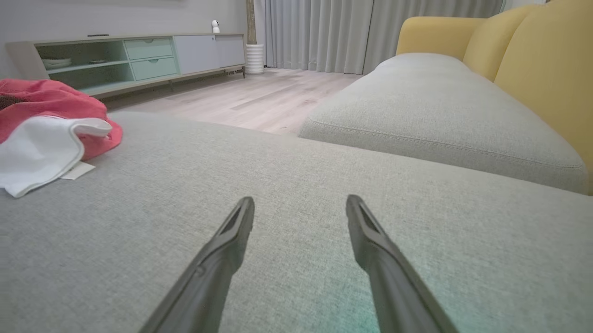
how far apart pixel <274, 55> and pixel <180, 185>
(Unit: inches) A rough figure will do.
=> 163 in
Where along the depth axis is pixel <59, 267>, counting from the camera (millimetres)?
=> 130 mm
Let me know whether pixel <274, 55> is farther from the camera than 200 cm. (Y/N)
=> Y
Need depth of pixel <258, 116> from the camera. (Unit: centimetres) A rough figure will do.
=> 161 cm
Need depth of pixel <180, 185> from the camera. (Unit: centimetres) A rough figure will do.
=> 20 cm
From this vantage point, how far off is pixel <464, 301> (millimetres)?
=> 112 mm
